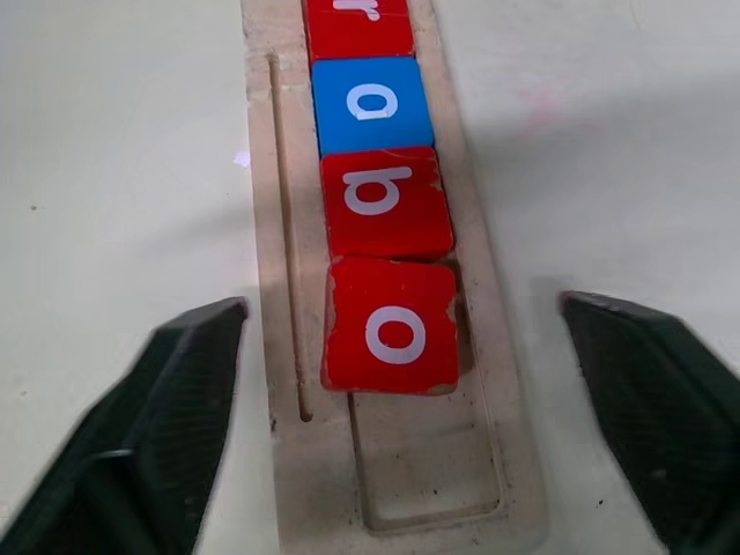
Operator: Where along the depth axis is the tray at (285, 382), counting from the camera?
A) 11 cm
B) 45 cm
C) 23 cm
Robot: A
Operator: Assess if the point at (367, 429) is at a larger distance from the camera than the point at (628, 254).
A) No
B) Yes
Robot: A
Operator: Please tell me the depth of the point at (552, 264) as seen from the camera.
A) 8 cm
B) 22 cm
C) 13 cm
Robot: C
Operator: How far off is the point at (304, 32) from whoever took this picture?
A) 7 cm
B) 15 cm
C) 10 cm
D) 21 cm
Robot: B
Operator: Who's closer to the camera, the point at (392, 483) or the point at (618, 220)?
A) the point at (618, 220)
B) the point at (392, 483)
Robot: B
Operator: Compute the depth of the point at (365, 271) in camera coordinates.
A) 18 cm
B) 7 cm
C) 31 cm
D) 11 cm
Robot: D
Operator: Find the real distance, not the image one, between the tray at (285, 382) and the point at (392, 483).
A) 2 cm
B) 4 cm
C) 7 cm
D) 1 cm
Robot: B
